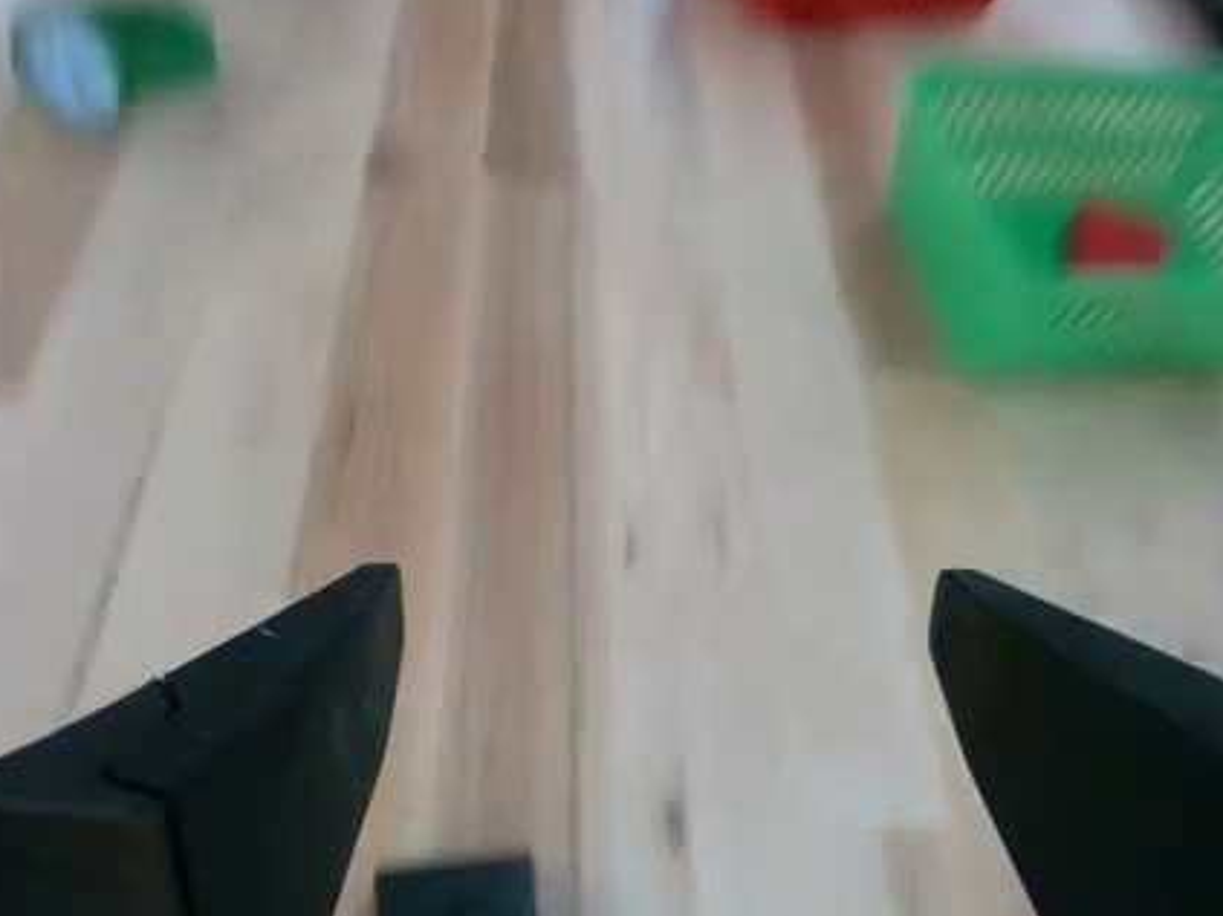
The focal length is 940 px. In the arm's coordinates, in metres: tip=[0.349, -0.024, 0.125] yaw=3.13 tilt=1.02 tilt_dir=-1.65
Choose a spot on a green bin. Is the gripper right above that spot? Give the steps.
Green bin: at (1160, 212)
Spot straight below the gripper: (560, 884)
Offset right in the image ≈ 0.240 m
Offset up in the image ≈ 0.260 m
Image right, in the arm's axes = (cos(yaw), sin(yaw)) = (cos(3.13), sin(3.13)) = (-1.000, 0.012)
Image up, in the arm's axes = (-sin(yaw), cos(yaw)) = (-0.012, -1.000)
Move = offset right × image right + offset up × image up = 0.240 × (-1.000, 0.012) + 0.260 × (-0.012, -1.000) = (-0.243, -0.257) m
Target = tip + move = (0.349, -0.024) + (-0.243, -0.257) = (0.106, -0.281) m
Distance to move = √((-0.243)² + (-0.257)²) = 0.354 m
Lined up (within 0.02 m)? 0.354 ≥ 0.02, so no
